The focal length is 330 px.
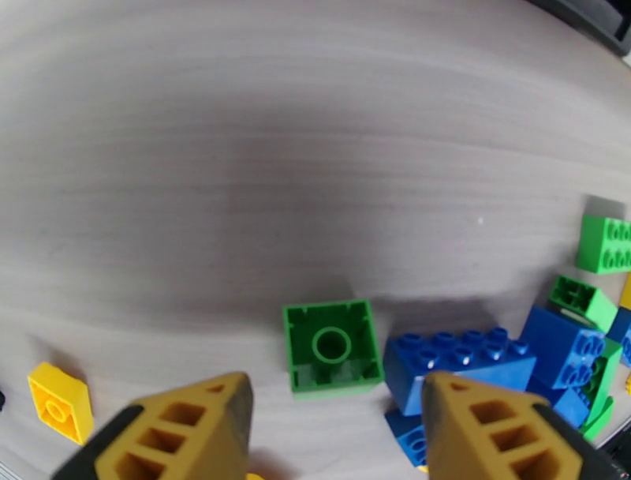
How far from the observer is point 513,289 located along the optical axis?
0.143 meters

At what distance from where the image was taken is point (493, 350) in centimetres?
11.6

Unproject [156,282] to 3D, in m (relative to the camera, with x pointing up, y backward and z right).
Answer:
(-0.021, -0.115, -0.069)

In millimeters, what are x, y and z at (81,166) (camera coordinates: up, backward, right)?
(26, -103, -103)

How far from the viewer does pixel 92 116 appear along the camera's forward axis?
0.329 ft

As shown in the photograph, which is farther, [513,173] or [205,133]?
[513,173]

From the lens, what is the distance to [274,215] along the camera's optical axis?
120 mm

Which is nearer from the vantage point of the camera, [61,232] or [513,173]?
[61,232]

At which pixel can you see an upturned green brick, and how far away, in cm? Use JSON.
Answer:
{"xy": [330, 346], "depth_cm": 11.9}

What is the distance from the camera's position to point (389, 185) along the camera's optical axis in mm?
125

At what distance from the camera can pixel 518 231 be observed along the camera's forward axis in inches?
5.46

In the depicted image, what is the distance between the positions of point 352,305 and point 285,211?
0.138ft

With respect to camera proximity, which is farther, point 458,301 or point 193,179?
point 458,301

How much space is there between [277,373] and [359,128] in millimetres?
104

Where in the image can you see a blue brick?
(457, 368)

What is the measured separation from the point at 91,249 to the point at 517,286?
197 mm

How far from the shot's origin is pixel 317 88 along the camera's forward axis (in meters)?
0.115

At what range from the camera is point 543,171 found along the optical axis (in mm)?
137

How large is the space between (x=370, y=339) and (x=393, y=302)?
24 mm
